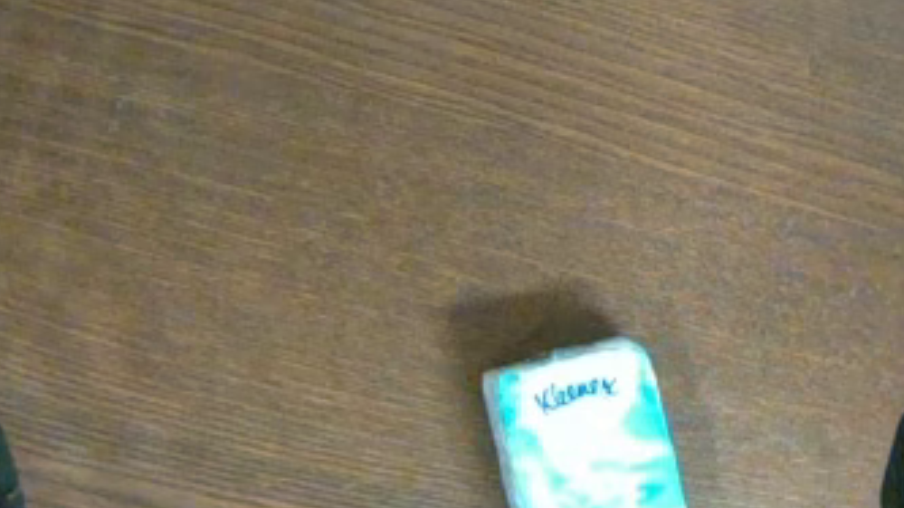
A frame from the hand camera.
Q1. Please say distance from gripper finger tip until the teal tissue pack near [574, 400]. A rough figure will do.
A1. 8 inches

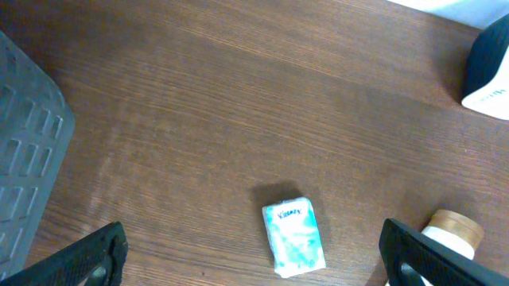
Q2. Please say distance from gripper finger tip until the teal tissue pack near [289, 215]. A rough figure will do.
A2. 8 inches

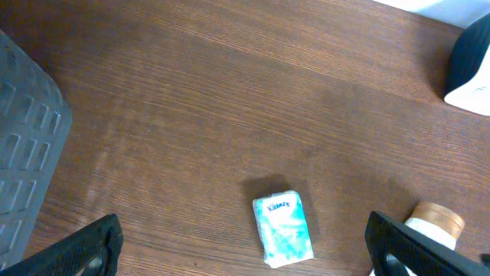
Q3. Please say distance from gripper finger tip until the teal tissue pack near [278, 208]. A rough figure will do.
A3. 8 inches

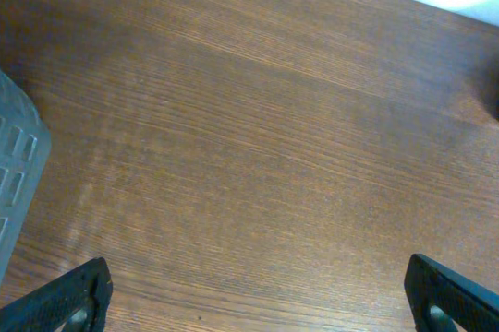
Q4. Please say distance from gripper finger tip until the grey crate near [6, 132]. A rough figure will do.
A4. 9 inches

